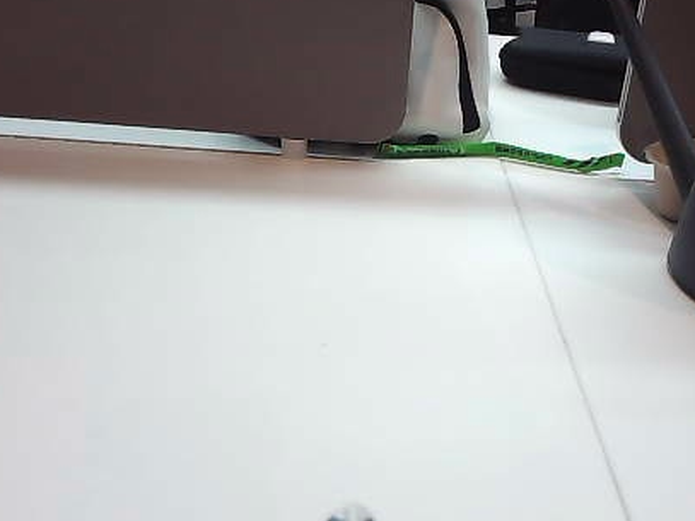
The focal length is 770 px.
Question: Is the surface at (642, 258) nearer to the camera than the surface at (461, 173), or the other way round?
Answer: the surface at (642, 258)

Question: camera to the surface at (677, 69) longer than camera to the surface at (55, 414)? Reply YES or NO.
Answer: YES

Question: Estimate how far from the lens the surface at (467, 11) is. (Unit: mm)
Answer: about 733 mm

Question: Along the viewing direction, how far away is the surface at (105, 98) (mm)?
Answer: about 704 mm

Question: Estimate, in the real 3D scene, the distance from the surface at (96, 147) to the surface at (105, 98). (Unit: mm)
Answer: about 47 mm

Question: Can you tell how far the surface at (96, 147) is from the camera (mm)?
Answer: about 723 mm

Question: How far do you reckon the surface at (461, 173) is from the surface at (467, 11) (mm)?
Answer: about 161 mm

